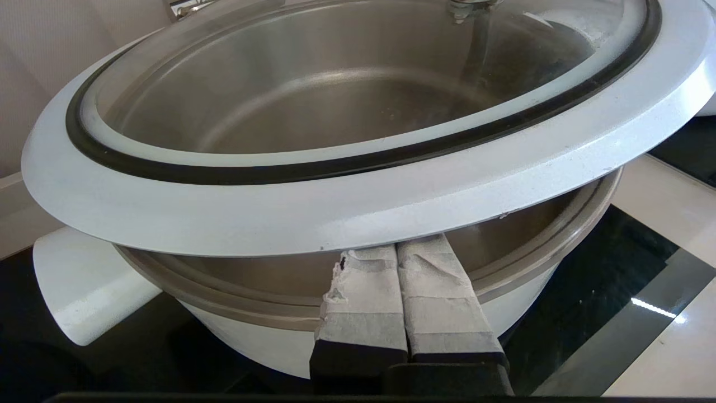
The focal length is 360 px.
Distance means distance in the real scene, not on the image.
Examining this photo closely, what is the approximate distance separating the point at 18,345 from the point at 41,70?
0.255m

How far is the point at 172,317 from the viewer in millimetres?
265

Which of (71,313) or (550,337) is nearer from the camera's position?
(71,313)

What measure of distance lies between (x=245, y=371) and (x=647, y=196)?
36.5 centimetres

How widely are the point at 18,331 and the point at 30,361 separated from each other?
33mm

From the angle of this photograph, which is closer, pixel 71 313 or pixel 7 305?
pixel 71 313

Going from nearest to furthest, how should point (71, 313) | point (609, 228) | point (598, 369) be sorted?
point (71, 313) < point (598, 369) < point (609, 228)

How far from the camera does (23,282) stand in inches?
11.76

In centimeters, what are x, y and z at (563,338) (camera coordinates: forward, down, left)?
(24.8, 9.1, -14.1)

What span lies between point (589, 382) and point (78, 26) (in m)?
0.518

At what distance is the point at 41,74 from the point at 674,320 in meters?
0.577

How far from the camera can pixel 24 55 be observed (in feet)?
1.105

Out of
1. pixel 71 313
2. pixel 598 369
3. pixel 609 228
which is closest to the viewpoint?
pixel 71 313

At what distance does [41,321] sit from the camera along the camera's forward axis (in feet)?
0.894

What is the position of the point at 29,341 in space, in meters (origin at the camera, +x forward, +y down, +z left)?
(0.262, 0.098, 0.240)

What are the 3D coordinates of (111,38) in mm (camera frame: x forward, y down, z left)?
(362, -169, 249)

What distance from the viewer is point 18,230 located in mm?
353

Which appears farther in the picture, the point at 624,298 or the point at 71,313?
the point at 624,298

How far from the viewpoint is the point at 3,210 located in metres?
0.364

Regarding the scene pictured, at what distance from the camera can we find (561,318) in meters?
0.257

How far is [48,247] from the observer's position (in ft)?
0.612

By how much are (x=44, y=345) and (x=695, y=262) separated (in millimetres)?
492

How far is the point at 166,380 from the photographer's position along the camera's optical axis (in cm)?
23.6
